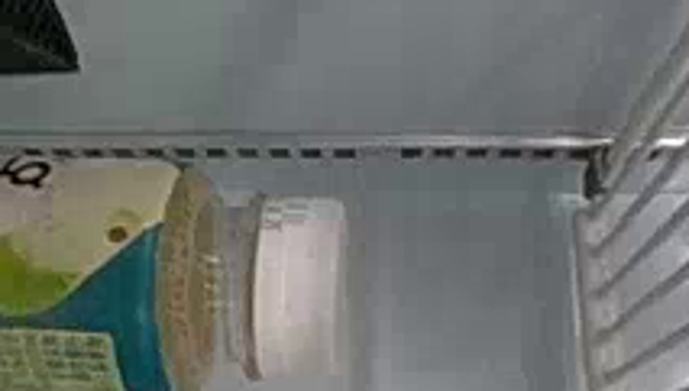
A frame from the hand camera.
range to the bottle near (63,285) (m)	0.127
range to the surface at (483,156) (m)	0.305
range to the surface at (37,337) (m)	0.128
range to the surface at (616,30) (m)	0.233
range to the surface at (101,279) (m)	0.127
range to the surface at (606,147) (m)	0.293
